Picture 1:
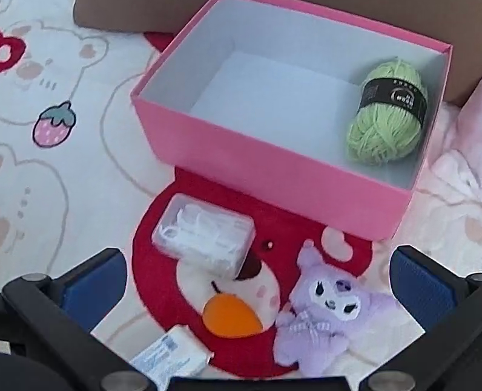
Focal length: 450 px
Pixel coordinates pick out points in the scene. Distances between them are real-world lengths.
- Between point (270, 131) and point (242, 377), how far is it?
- Straight-line distance, point (242, 377) to point (270, 131): 280 mm.
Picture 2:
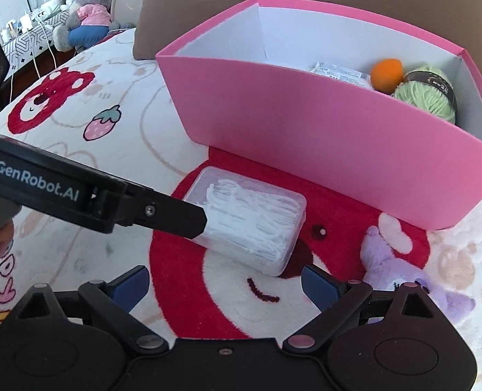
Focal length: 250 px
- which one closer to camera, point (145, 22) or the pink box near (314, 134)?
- Of the two, point (145, 22) and the pink box near (314, 134), the one nearest the camera is the pink box near (314, 134).
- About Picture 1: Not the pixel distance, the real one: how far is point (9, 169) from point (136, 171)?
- distance from point (9, 169) to point (136, 171) is roughly 174 mm
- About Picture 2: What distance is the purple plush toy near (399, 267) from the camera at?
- Relative to the camera, the purple plush toy near (399, 267) sits at a depth of 143 mm.
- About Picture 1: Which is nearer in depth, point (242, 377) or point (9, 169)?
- Comparing point (242, 377) with point (9, 169), the nearer to the camera is point (242, 377).
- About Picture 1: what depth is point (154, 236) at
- Along the camera's viewing axis, point (154, 236) is 441 mm out.
